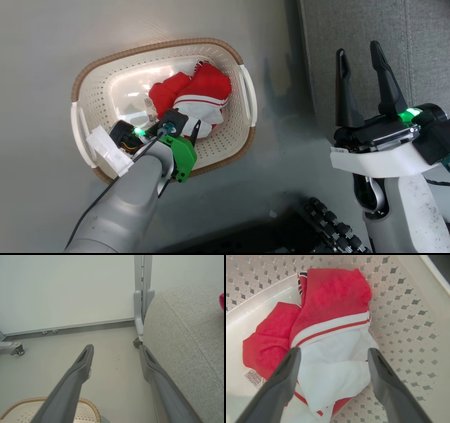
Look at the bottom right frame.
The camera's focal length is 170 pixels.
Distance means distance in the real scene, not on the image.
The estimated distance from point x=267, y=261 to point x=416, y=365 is 197 mm.
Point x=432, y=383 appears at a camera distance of 170 mm.
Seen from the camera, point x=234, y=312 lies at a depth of 193 mm.
